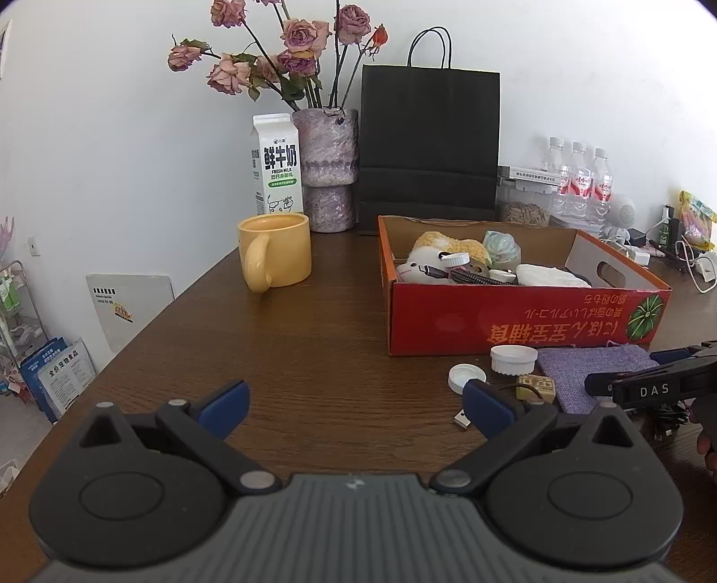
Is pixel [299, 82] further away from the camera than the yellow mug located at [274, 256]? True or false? True
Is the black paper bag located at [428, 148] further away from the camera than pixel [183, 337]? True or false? True
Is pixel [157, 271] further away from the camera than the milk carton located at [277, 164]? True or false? True
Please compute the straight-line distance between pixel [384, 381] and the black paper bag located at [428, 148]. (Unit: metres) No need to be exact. Best guess: 0.45 m.
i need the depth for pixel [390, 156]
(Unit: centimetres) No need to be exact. I'd say 56 cm.
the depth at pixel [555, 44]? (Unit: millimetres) The camera is 480 mm from pixel [555, 44].
